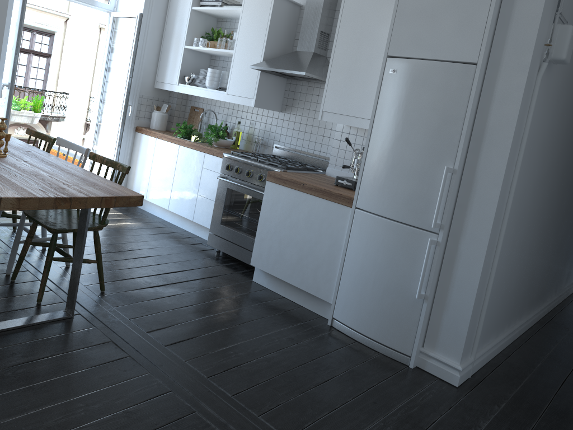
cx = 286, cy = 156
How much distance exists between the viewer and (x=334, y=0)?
4400 millimetres

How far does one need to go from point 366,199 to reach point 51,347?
194 cm

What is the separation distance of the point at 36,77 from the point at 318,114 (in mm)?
10674

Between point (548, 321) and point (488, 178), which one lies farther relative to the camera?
point (548, 321)

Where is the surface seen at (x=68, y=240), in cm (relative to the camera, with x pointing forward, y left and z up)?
(395, 175, -67)

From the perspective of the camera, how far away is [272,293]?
12.1ft

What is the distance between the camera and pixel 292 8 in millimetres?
4620

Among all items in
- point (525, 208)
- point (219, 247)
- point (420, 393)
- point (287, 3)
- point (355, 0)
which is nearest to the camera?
point (420, 393)

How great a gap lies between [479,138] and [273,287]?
186cm

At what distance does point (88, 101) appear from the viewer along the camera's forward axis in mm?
13617

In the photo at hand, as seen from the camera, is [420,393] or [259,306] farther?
[259,306]

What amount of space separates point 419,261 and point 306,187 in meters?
0.96

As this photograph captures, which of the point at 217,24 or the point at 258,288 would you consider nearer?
the point at 258,288

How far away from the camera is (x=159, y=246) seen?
425cm

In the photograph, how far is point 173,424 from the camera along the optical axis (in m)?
2.01

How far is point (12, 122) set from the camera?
12289 millimetres

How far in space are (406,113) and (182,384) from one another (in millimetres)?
1931

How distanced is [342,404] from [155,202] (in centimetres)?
329

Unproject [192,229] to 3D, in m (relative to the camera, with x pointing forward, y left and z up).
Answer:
(4.85, 0.92, -0.72)

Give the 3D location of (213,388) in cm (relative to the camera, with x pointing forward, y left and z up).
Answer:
(231, 34, -109)

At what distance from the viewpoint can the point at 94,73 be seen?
44.7 ft

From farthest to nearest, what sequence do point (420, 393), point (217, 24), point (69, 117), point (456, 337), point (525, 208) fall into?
point (69, 117) → point (217, 24) → point (525, 208) → point (456, 337) → point (420, 393)

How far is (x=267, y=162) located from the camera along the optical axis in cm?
406
